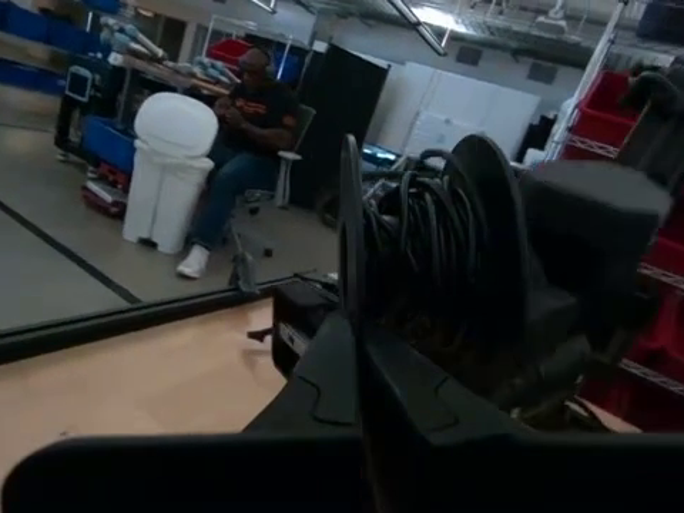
the surface at (53, 150) distance to camera: 4.0 meters
nearest to cam (the surface at (465, 84)|the surface at (141, 80)): The surface at (141, 80)
distance from camera to the surface at (439, 126): 4.6 meters
the surface at (33, 127) depth from viewpoint: 4.3 meters
dist the surface at (97, 378) to the surface at (237, 166): 2.5 meters
measured depth of the surface at (237, 166): 2.8 meters
true distance the surface at (465, 84) to the surface at (141, 80): 2.9 meters
